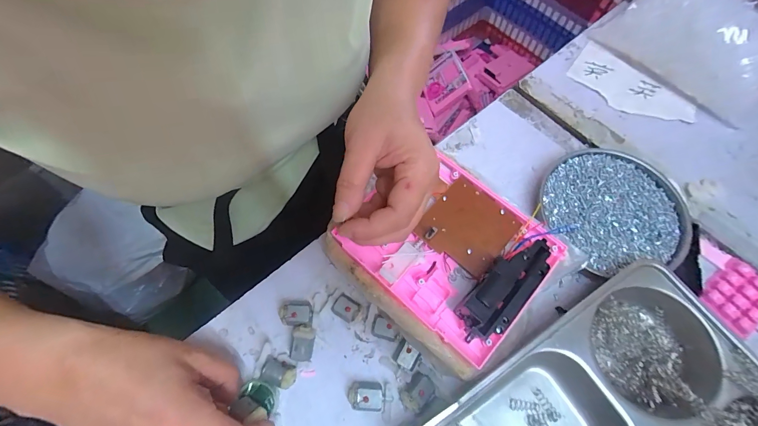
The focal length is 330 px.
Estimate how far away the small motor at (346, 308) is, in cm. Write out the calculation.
Edges: (334, 301), (357, 315)
True span ≈ 2.5 cm
Apparent span = √((357 − 334)² + (315 − 301)²) = 27 px
Depth = focal length × true span ÷ apparent span = 330 × 2.5 ÷ 27 = 30.6 cm
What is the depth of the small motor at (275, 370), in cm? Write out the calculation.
Edges: (262, 366), (295, 380)
True span ≈ 3.0 cm
Apparent span = √((295 − 262)² + (380 − 366)²) = 36 px
Depth = focal length × true span ÷ apparent span = 330 × 3.0 ÷ 36 = 27.5 cm
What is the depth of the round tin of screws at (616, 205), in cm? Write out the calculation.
Edges: (540, 214), (690, 215)
True span ≈ 15.0 cm
Apparent span = √((690 − 540)² + (215 − 214)²) = 150 px
Depth = focal length × true span ÷ apparent span = 330 × 15.0 ÷ 150 = 33.0 cm
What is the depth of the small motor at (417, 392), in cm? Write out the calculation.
Edges: (429, 377), (404, 406)
True span ≈ 3.1 cm
Apparent span = √((429 − 404)² + (406 − 377)²) = 38 px
Depth = focal length × true span ÷ apparent span = 330 × 3.1 ÷ 38 = 26.9 cm
